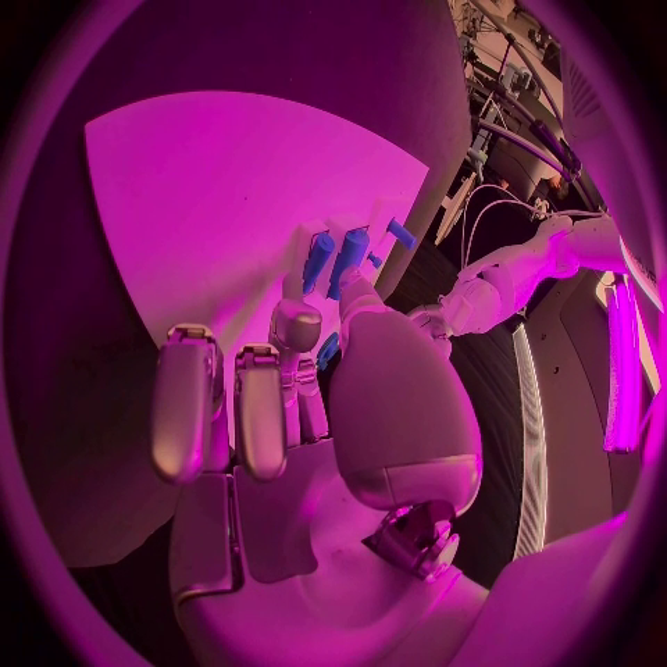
**Question:** How far off is the spot at pixel (425,266) from whoever took this picture (cm)? Return JSON.
**Answer:** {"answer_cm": 197.1}

**Question:** Please determine how far apart the spot at pixel (425,266) and the spot at pixel (446,282) are. (in cm) Return JSON.
**Answer:** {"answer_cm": 31.5}

**Question:** How far from the camera would you say the spot at pixel (284,264) is (cm)? Return JSON.
**Answer:** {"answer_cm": 13.8}

